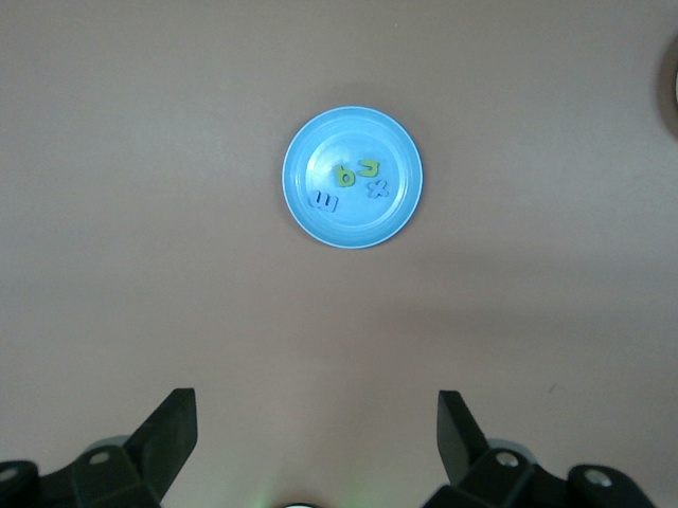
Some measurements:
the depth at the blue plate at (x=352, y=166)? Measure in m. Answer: 0.597 metres
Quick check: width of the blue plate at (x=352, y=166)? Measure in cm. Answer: 19.9 centimetres
